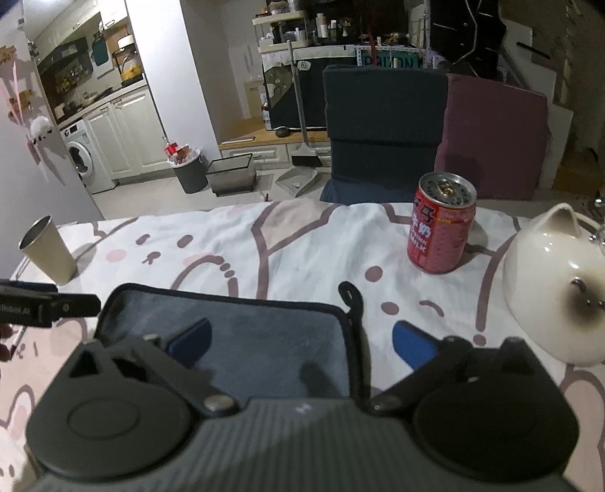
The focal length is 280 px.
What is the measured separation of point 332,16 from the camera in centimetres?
123.4

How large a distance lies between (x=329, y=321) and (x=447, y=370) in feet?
0.601

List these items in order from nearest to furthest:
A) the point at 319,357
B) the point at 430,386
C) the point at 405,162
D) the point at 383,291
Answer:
1. the point at 430,386
2. the point at 319,357
3. the point at 383,291
4. the point at 405,162

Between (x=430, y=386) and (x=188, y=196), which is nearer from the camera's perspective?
(x=430, y=386)

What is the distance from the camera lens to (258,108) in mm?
2118

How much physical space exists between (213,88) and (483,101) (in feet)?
5.738

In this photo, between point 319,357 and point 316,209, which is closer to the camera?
point 319,357

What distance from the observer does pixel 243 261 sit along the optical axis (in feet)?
1.061

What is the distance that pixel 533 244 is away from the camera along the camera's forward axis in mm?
192

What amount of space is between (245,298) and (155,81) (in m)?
2.020

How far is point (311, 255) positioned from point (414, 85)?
0.683 metres

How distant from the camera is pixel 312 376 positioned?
0.213 meters

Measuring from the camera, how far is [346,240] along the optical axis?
32.3cm

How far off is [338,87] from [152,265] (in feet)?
2.342

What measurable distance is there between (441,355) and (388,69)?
0.832m

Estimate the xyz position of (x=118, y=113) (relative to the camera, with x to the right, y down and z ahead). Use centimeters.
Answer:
(-151.3, -117.4, 170.5)

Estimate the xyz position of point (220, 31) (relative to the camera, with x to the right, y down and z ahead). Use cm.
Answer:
(-63.7, -173.3, 156.5)

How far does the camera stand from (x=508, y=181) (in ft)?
4.586

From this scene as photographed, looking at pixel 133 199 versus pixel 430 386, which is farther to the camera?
pixel 133 199

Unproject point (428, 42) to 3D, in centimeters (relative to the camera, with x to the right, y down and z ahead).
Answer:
(69.5, -119.3, 110.0)

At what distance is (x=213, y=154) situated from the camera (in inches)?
75.46

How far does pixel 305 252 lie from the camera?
32.1cm

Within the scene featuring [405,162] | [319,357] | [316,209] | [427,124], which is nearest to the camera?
[319,357]
